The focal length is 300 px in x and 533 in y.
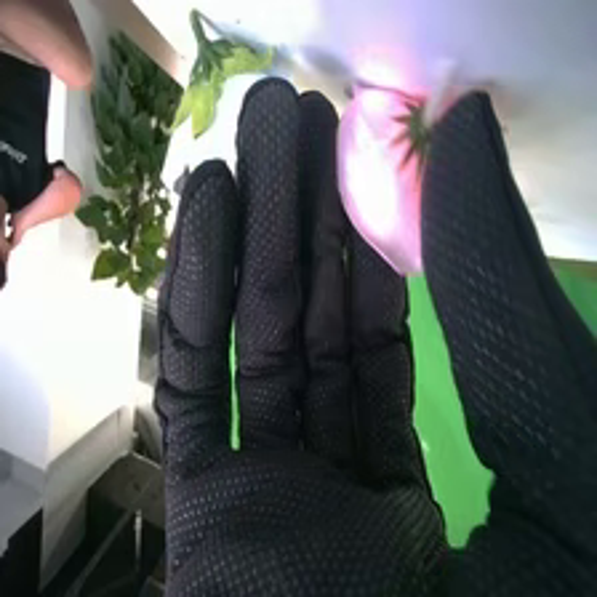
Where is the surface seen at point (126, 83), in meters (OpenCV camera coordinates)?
(-1.472, -1.007, 2.514)

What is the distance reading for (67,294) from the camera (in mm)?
2572

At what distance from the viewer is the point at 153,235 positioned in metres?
2.804

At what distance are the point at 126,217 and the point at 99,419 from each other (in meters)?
1.229

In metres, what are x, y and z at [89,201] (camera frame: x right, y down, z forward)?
(-1.849, -0.467, 2.600)

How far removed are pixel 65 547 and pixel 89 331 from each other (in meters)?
1.106

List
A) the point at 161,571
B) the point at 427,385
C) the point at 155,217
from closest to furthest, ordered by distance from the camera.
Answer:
the point at 427,385, the point at 161,571, the point at 155,217

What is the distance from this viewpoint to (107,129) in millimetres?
2579

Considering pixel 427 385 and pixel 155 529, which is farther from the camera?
pixel 155 529

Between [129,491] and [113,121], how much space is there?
187.5cm

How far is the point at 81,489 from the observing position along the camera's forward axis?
2.821 metres

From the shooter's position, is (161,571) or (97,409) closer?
(161,571)

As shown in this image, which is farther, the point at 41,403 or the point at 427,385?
the point at 41,403

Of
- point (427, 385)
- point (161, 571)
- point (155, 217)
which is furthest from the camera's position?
point (155, 217)

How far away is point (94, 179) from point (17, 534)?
1.689 meters

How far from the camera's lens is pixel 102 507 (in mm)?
2751

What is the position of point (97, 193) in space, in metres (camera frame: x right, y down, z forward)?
(-1.837, -0.523, 2.687)

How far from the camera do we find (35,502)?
2.476m

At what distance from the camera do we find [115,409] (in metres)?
3.261

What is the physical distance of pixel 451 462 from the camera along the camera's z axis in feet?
4.074

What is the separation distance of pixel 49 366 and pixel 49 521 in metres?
0.757

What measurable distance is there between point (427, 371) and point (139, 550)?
231.3cm

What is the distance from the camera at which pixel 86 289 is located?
2.764 m
